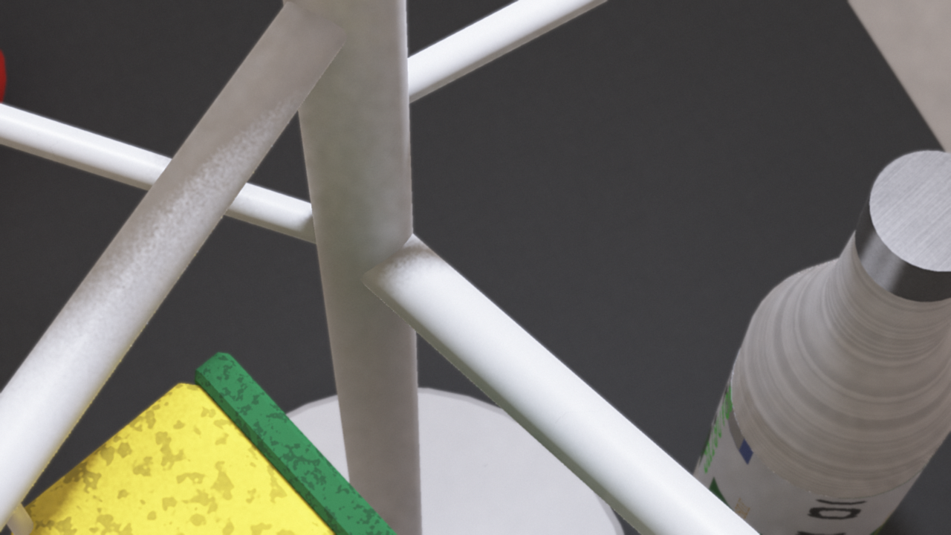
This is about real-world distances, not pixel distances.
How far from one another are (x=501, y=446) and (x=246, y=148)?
0.382m

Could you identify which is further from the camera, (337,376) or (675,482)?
(337,376)

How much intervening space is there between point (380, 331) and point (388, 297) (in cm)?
2.9

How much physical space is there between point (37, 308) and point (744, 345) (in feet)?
0.885

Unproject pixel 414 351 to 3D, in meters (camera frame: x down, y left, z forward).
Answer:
(0.017, 0.013, 0.401)

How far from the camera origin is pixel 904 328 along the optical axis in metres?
0.454

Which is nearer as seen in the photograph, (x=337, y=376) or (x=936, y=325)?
(x=337, y=376)

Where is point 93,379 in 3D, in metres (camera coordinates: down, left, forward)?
(0.014, 0.049, 0.247)

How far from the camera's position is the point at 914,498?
0.644 meters

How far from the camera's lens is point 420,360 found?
26.06 inches

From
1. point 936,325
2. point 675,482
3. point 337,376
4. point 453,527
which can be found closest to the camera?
point 675,482

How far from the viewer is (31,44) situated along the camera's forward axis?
0.711 meters

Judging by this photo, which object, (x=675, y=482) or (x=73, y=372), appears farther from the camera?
(x=675, y=482)

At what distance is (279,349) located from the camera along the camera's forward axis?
0.663 metres

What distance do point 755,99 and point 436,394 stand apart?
16.8cm

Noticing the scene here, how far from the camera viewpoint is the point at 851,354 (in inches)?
18.68

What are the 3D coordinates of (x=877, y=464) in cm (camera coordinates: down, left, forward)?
(5.1, -10.4, 50.1)

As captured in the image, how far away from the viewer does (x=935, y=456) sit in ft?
2.134

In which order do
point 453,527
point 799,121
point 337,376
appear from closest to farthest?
1. point 337,376
2. point 453,527
3. point 799,121

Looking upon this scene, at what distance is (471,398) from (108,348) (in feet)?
1.310

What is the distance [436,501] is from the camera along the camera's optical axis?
2.056 ft

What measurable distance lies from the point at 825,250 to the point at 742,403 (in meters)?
0.174

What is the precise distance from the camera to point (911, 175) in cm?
43.4
